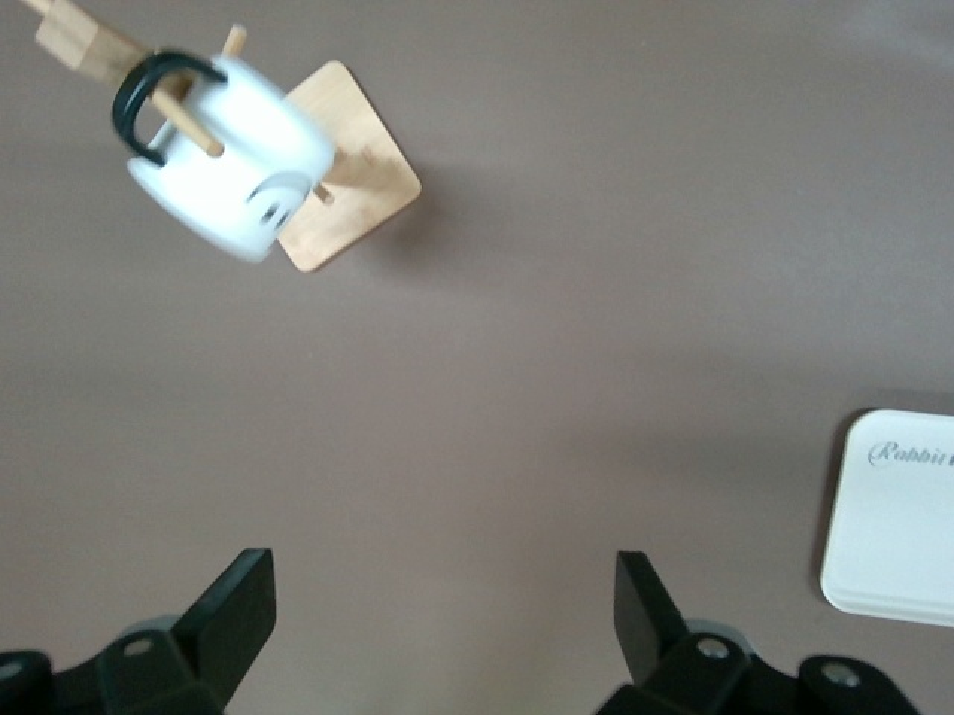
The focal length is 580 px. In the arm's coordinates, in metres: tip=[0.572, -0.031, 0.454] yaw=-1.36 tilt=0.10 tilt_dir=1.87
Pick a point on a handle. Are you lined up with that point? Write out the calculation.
Handle: at (143, 78)
Going straight down, the gripper lands at: (517, 379)
Gap right in the image ~ -0.177 m
Gap up in the image ~ 0.199 m
Image right, in the arm's axes = (cos(yaw), sin(yaw)) = (cos(-1.36), sin(-1.36)) = (0.209, -0.978)
Image up, in the arm's axes = (-sin(yaw), cos(yaw)) = (0.978, 0.209)
Move = gap right * image right + gap up * image up = -0.177 * (0.209, -0.978) + 0.199 * (0.978, 0.209) = (0.158, 0.215) m
Goal = tip + move = (0.572, -0.031) + (0.158, 0.215) = (0.730, 0.184) m
Distance to move = sqrt(0.158**2 + 0.215**2) = 0.267 m
Lined up (within 0.02 m)? 0.267 >= 0.02, so no
